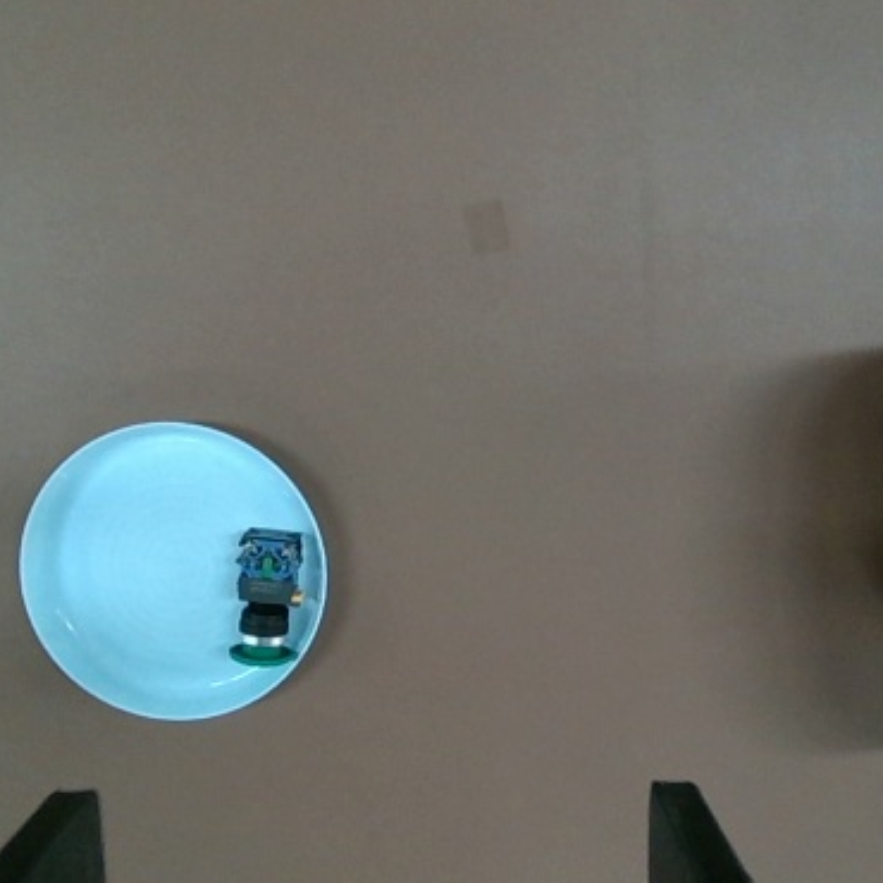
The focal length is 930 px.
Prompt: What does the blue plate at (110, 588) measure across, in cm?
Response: 18.4

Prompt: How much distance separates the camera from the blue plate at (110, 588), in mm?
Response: 567

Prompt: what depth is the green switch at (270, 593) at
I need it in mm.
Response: 541

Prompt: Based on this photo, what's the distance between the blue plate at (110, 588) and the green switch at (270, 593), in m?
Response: 0.107

